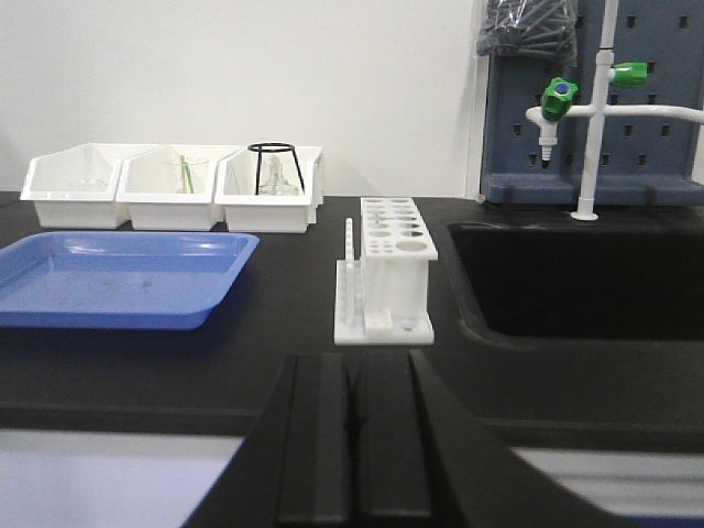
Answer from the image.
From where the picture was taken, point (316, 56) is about 106.9 cm away.
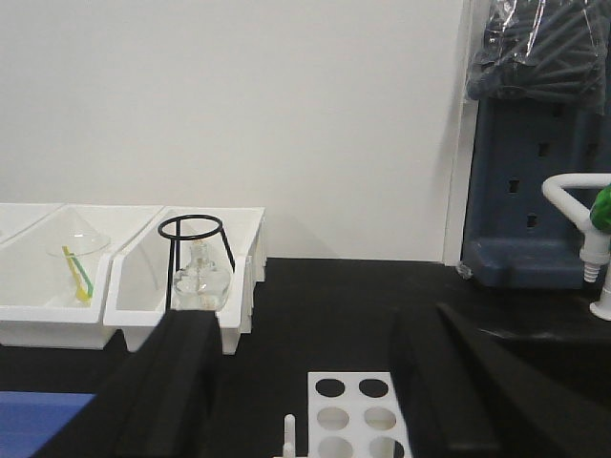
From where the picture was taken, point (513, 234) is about 74.3 cm away.
